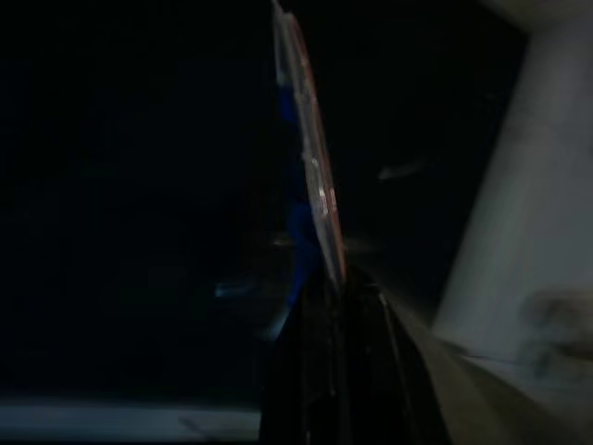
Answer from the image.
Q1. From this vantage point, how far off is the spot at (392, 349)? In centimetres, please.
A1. around 7.4 cm

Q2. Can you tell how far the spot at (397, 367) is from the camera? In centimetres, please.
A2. around 7.1 cm

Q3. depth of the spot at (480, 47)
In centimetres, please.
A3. around 85.9 cm

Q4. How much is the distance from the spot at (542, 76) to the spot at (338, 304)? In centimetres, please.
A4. around 109.6 cm

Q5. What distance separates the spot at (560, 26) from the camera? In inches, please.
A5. around 36.1 in

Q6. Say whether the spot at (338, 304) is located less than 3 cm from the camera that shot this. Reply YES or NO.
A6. NO

